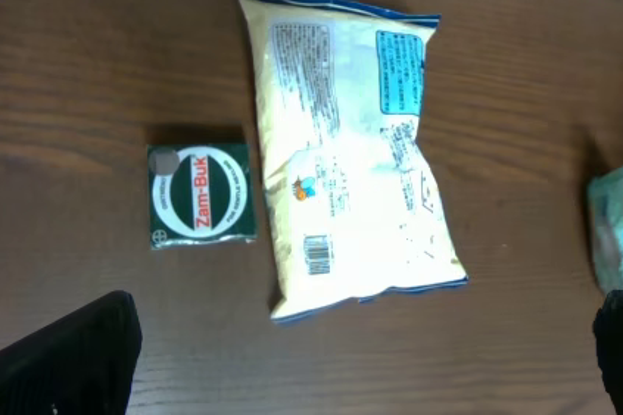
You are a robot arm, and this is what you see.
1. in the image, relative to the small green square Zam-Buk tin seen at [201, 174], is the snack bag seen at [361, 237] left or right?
right
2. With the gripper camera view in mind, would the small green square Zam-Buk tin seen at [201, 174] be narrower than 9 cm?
yes
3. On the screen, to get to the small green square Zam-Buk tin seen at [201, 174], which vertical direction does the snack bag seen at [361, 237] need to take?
up
